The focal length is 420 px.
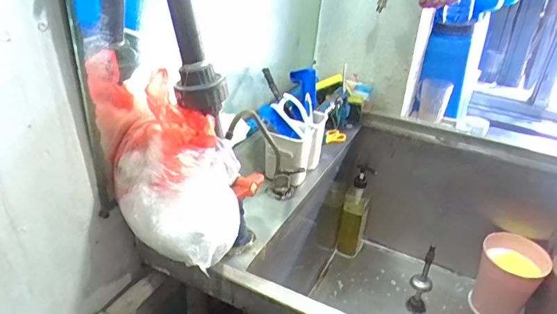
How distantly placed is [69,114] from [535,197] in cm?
110.2

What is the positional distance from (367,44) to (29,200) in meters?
0.925

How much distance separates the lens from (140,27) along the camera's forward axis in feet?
1.927

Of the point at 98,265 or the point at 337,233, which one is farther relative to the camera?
the point at 337,233

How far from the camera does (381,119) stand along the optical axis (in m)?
1.195

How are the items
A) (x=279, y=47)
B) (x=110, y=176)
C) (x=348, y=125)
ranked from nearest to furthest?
(x=110, y=176) < (x=279, y=47) < (x=348, y=125)

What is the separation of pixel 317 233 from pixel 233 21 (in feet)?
2.264

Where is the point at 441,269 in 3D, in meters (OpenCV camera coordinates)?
(0.513, 0.354, 1.327)

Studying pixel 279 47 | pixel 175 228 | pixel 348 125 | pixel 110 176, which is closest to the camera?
pixel 175 228

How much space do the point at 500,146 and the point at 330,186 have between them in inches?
18.04

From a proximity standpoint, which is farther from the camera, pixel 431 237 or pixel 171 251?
pixel 431 237

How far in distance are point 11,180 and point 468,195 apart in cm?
110.1

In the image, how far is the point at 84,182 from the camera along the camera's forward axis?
0.572 meters

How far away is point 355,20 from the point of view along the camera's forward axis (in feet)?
3.688

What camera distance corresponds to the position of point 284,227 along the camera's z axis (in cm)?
79.3

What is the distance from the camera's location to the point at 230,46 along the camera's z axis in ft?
3.408

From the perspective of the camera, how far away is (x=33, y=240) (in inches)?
20.63

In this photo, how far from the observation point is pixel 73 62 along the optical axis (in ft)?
1.626

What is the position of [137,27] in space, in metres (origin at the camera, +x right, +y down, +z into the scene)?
(-0.199, -0.182, 0.591)

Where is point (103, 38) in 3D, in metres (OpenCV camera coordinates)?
(-0.209, -0.141, 0.501)

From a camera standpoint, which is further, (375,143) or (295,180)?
(375,143)

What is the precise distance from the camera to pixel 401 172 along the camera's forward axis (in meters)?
1.226

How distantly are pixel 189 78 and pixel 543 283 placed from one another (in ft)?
3.169
